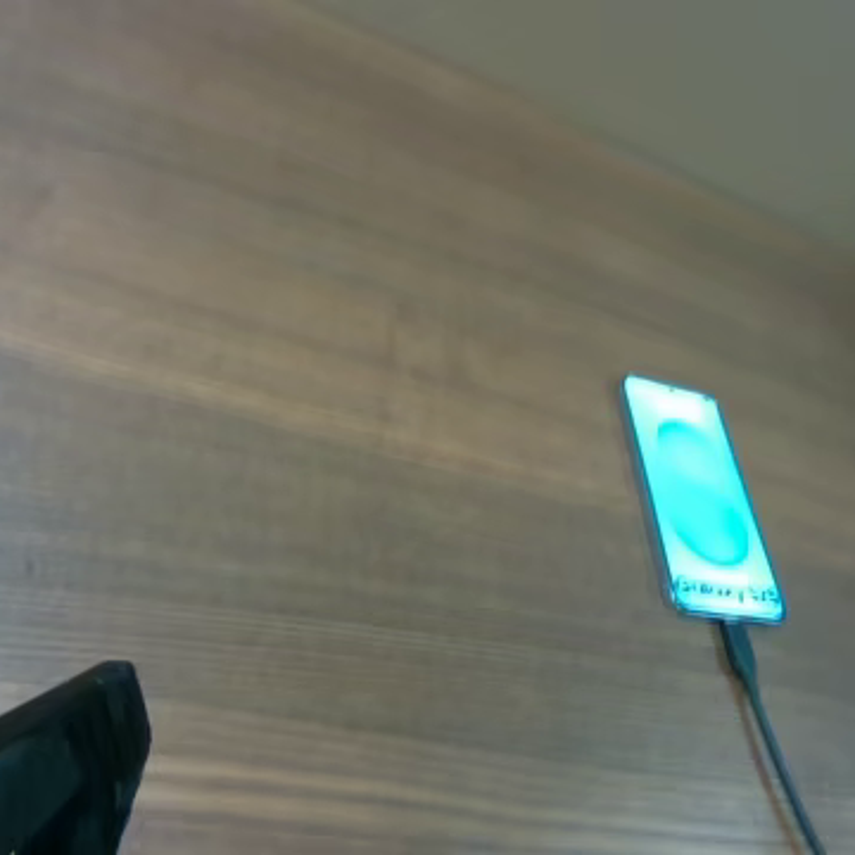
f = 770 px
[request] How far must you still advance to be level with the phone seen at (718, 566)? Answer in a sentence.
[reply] Along the tool axis, the phone seen at (718, 566) sits beyond the tool tip by 24.6 centimeters.
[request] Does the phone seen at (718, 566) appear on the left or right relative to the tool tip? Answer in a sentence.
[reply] Compared with the jaws, the phone seen at (718, 566) is off to the right.
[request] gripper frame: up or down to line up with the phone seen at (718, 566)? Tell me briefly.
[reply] Go down.
